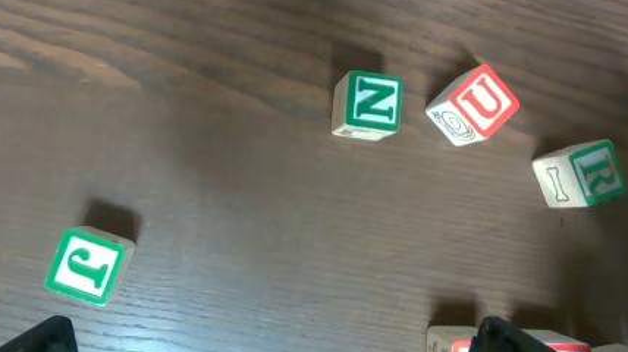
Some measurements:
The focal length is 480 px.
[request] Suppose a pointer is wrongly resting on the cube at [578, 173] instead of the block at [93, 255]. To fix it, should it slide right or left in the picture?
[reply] left
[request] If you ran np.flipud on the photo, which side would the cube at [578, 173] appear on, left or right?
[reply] right
